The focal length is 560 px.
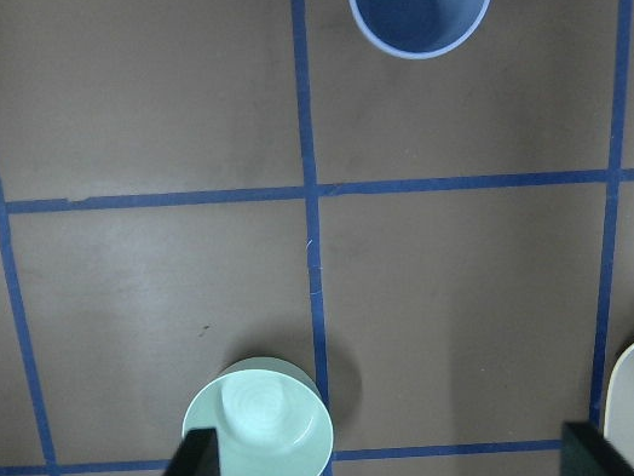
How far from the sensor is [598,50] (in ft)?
1.320

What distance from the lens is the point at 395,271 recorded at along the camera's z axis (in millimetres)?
452

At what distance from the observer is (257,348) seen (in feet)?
1.552

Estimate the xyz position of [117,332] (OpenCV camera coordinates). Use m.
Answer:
(-0.165, 0.078, 0.474)

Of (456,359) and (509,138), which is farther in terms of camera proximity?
(456,359)

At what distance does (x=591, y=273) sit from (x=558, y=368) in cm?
8.8

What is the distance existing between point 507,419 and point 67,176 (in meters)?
0.416

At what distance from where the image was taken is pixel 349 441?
0.493m

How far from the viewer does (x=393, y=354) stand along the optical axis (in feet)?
1.545

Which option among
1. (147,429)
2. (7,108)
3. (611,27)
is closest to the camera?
(611,27)

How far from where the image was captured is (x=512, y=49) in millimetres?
405

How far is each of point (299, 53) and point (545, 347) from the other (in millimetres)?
309

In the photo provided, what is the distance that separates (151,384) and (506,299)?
1.004 feet

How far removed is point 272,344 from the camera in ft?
1.548

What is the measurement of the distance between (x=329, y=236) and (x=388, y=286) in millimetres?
64

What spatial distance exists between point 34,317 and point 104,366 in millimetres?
69

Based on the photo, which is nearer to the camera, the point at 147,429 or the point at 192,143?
the point at 192,143

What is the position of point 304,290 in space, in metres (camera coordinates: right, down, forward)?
(-0.010, 0.042, 0.459)

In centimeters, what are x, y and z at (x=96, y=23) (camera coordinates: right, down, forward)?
(-15.9, -15.4, 41.1)

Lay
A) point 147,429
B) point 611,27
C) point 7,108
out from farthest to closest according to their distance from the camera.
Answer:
point 147,429 > point 7,108 > point 611,27

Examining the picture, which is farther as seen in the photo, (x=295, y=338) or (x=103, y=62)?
(x=295, y=338)

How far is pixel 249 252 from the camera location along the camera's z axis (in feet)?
1.484

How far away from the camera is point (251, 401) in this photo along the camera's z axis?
48.3 centimetres
